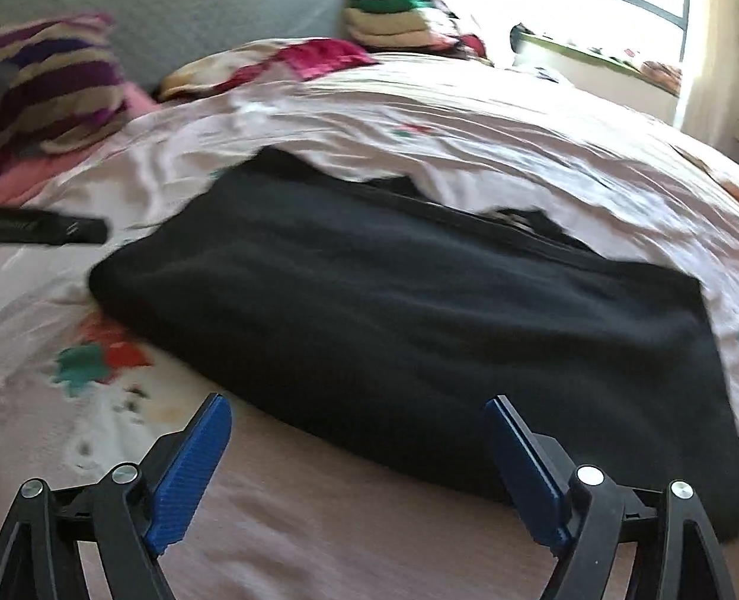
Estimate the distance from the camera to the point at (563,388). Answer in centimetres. 15.1 centimeters.
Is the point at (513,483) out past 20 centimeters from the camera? No.
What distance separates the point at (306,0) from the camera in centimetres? 115.1 centimeters.
